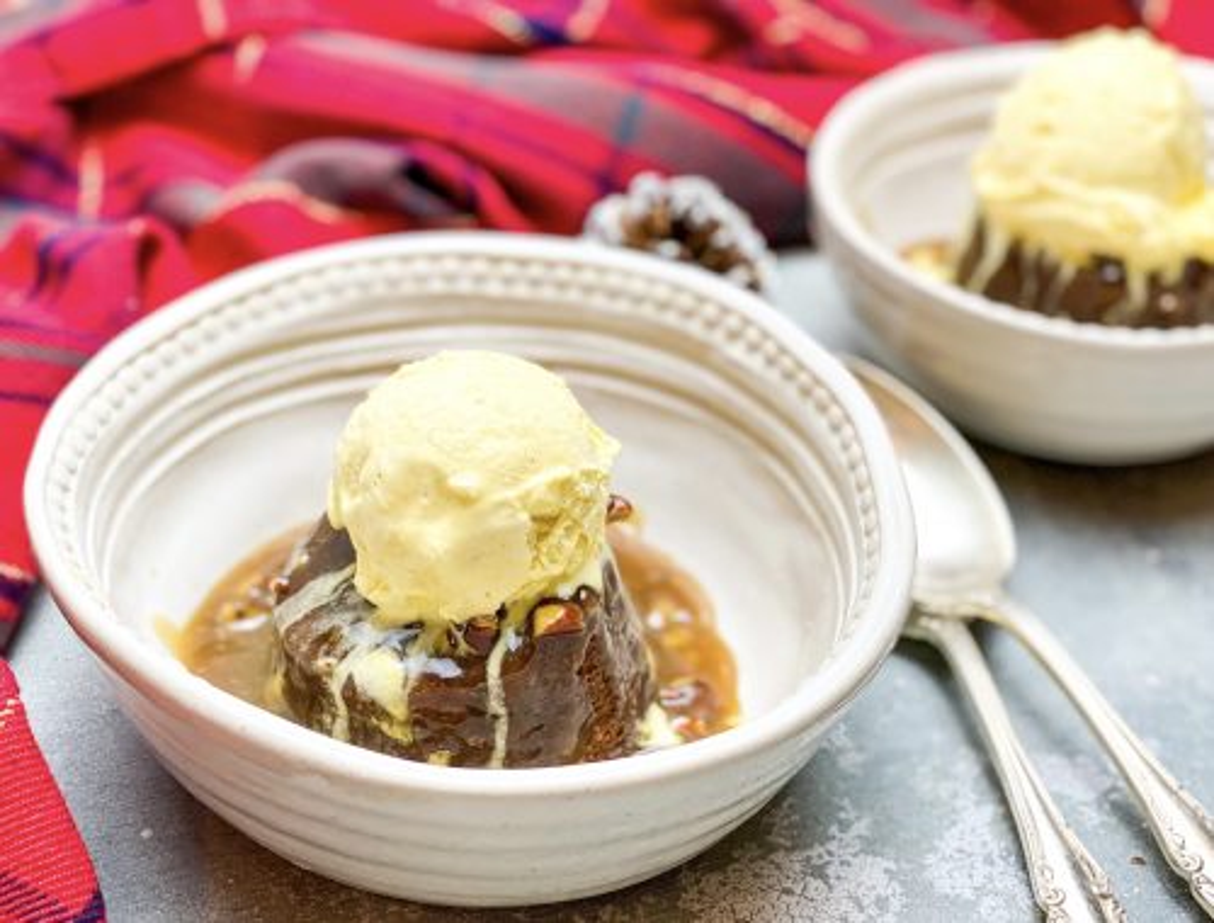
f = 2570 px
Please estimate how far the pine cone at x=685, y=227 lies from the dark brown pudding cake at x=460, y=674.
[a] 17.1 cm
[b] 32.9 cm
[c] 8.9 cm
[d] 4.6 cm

[a] 17.1 cm

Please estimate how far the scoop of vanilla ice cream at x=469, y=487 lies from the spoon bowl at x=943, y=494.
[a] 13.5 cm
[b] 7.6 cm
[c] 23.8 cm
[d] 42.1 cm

[a] 13.5 cm

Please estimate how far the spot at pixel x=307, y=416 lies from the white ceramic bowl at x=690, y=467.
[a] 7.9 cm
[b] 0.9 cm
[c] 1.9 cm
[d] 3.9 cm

[a] 7.9 cm

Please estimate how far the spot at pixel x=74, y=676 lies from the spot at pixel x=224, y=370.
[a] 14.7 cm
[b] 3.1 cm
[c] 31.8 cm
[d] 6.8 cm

[d] 6.8 cm

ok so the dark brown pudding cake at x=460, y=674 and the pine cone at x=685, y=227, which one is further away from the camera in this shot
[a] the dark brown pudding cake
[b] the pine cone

[b] the pine cone

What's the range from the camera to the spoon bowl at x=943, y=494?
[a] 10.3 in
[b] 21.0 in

[b] 21.0 in

